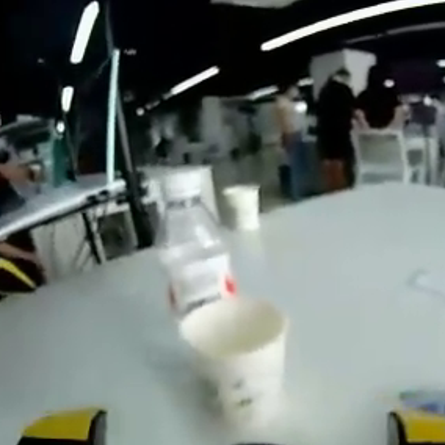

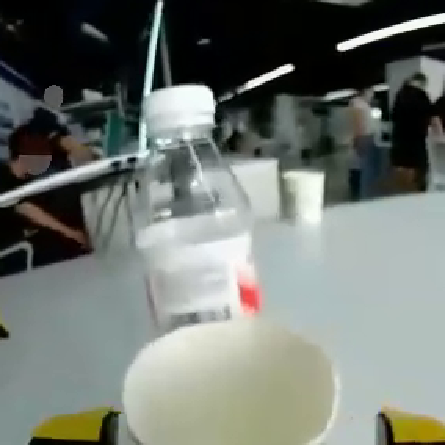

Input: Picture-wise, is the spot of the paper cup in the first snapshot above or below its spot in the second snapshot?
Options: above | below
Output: below
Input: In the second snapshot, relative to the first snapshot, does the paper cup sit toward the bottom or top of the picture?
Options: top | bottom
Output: top
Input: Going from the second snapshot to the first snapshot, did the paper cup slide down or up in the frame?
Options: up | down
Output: down
